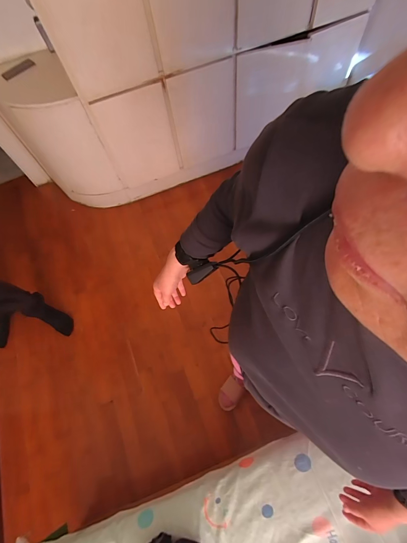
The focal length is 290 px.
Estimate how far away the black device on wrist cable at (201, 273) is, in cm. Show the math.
Edge pixels: (187, 277), (215, 263)
Actual span ≈ 7.0 cm
Apparent span = √((215 − 187)² + (277 − 263)²) = 31 px
Distance = focal length × actual span / apparent span = 290 × 7.0 / 31 = 65.5 cm
